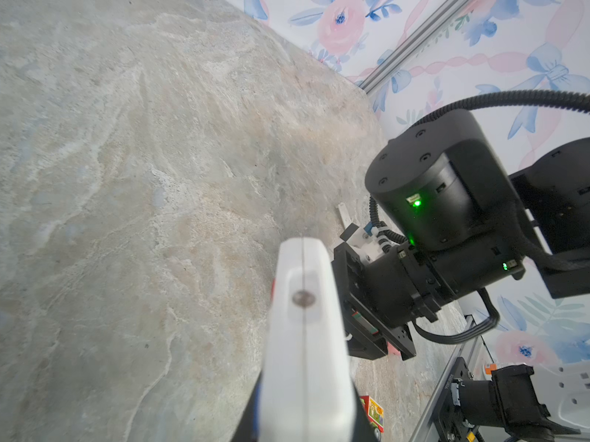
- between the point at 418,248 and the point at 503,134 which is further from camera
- The point at 503,134
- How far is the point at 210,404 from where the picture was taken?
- Around 196 mm
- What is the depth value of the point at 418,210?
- Around 150 mm
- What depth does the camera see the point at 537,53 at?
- Around 559 mm
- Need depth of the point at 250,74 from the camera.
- Around 407 mm
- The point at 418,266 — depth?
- Around 192 mm
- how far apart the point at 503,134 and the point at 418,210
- Around 665 mm
